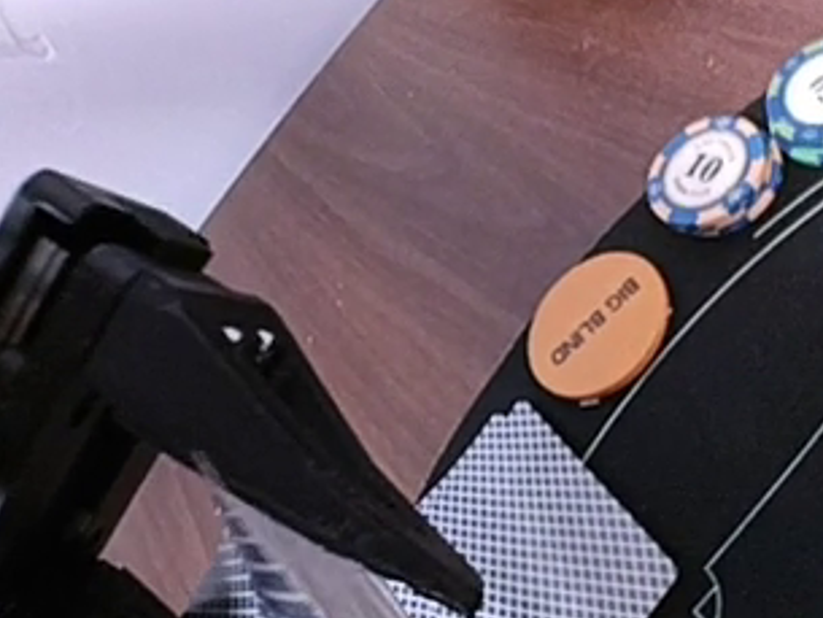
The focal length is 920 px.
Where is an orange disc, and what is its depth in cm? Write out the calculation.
Pixel: (603, 322)
Opposite edges: (541, 385), (656, 270)
Apparent size = sqrt((656 - 541)**2 + (385 - 270)**2) = 163 px
True size ~ 4.8 cm
Distance from the camera = focal length * true size / apparent size = 920 * 4.8 / 163 = 27.1 cm
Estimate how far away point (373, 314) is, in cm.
36.3
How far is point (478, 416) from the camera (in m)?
0.29
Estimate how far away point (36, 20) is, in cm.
48.8
